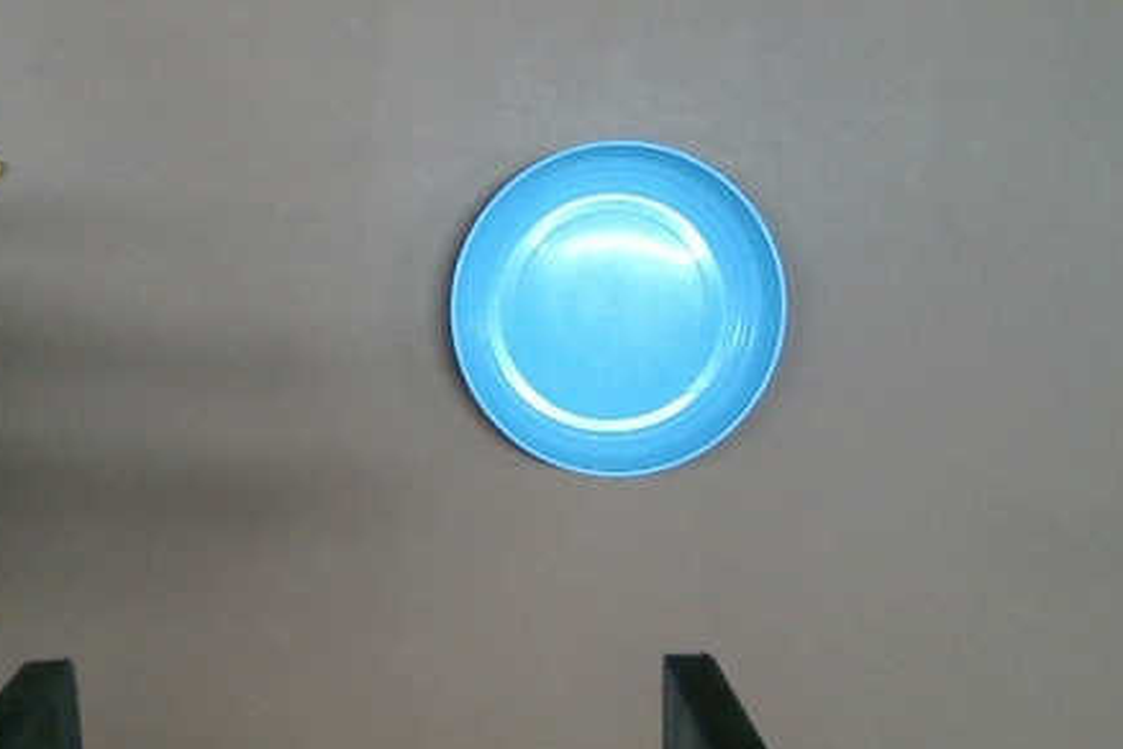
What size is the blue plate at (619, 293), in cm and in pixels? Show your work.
Real span ≈ 19.7 cm
Edge pixels: (619, 142), (619, 475)
Apparent span = 475 − 142 = 333 px
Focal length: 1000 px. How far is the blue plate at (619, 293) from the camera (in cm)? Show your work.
Depth = focal length × real span / apparent span = 1000 × 19.7 / 333 = 59.2 cm
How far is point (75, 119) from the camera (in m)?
0.596
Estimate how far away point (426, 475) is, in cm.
61.2
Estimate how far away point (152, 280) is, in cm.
60.3
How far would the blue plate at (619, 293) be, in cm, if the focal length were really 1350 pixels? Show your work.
Depth = focal length × real span / apparent span = 1350 × 19.7 / 333 = 79.9 cm
